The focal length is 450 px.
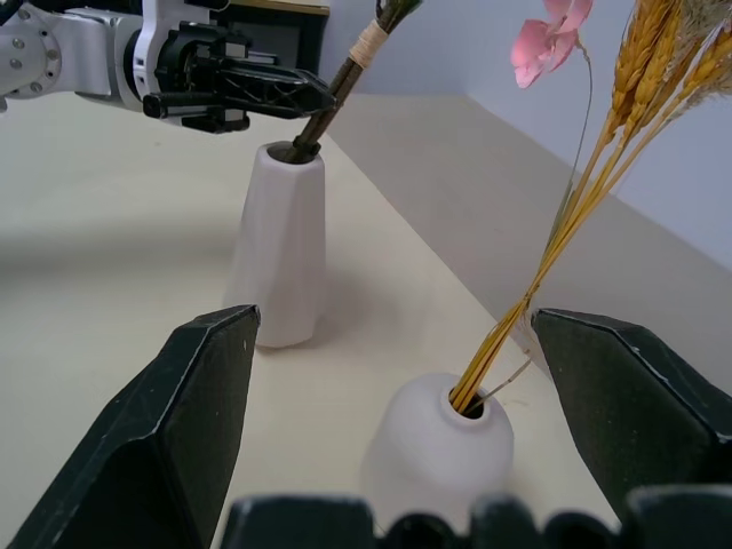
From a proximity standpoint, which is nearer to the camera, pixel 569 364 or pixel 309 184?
pixel 569 364

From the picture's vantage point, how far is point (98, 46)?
0.276 m

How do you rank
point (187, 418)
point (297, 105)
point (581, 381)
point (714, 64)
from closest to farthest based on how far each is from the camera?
point (187, 418) < point (581, 381) < point (714, 64) < point (297, 105)

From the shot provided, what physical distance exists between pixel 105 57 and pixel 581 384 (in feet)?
1.050

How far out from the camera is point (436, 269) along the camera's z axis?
480 mm

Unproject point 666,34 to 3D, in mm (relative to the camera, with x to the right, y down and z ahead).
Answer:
(110, -86, 160)

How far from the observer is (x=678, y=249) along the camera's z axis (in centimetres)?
63.3

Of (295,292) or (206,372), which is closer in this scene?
(206,372)

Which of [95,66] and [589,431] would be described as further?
[95,66]

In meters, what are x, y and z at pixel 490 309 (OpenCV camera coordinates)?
(0.130, 0.035, 0.449)

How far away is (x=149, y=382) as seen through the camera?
0.211 ft

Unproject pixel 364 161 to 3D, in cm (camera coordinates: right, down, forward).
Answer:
(0.6, -15.9, 63.9)

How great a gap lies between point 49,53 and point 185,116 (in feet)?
0.338

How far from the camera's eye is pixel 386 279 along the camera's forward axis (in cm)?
44.8

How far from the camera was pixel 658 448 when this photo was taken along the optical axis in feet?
0.214

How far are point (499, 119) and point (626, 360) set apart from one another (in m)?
0.858

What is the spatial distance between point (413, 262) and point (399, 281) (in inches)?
1.55

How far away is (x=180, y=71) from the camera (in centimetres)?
26.3

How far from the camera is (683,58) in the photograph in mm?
159

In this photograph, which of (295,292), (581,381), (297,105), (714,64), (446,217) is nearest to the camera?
(581,381)

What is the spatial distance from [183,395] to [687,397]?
0.231ft

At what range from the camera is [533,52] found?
191 mm

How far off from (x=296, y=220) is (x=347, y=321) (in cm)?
13.3
